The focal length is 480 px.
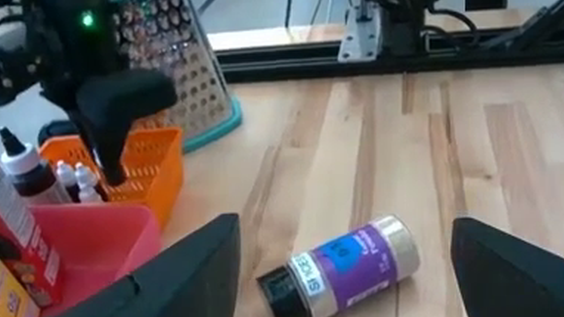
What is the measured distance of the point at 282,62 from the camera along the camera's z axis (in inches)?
25.66

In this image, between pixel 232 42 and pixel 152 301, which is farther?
pixel 232 42

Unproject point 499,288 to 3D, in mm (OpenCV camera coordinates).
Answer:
(39, 23, 84)

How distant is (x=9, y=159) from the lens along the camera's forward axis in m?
0.41

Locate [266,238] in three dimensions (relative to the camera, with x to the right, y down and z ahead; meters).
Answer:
(-0.013, 0.069, 0.419)

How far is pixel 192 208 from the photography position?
0.47 meters

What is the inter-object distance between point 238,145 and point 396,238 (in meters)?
0.26

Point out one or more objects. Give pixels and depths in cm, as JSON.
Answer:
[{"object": "purple-labelled jar", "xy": [341, 269], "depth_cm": 32.3}]

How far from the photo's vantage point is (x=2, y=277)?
1.160 feet

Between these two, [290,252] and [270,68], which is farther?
[270,68]

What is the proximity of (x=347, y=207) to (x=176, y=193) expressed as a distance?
172 millimetres

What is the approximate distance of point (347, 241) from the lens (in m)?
0.34

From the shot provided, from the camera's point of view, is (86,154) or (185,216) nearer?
(185,216)

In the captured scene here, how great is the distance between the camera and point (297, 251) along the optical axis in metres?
0.40

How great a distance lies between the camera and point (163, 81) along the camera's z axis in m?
0.35

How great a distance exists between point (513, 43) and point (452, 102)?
0.12 metres

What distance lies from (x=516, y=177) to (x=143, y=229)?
0.32 metres

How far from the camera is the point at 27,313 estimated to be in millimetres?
374
